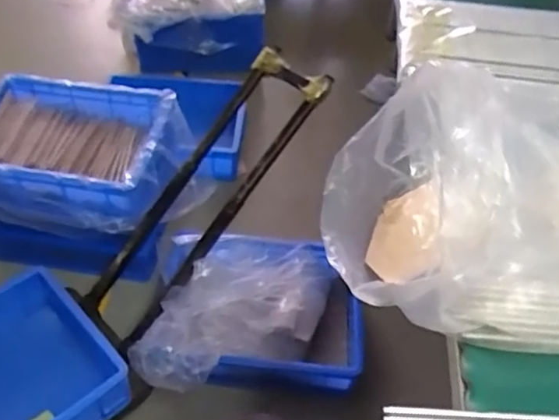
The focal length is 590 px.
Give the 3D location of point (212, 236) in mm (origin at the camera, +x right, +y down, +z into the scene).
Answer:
(-128, 50, 1121)

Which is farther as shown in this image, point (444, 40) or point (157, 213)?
point (157, 213)

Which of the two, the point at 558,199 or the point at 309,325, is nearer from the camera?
the point at 558,199

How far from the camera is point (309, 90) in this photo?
1.082 meters

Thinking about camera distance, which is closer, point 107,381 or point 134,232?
point 107,381

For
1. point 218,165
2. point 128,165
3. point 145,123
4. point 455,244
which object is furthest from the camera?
point 218,165

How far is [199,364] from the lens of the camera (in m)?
1.051

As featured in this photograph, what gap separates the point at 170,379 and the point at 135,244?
0.274 meters

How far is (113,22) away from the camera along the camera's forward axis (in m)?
1.540

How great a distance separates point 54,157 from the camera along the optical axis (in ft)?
3.832

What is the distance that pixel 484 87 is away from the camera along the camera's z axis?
16.33 inches

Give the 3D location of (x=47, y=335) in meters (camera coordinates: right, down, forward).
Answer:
(-0.398, 0.214, 1.016)

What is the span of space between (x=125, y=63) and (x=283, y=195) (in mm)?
666

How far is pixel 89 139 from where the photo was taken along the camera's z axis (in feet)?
3.935

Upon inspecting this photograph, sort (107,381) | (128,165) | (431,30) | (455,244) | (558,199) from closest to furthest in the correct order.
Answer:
(455,244)
(558,199)
(431,30)
(107,381)
(128,165)

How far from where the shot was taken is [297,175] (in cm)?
147.5

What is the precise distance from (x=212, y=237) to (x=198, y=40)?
0.749 metres

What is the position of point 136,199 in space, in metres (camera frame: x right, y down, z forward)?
(-0.273, -0.021, 1.124)

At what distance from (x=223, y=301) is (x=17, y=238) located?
45.8cm

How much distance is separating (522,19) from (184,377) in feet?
2.548

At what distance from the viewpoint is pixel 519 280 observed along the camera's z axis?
0.447m

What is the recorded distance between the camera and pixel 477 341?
44.0 cm

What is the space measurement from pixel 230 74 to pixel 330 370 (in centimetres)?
95.8
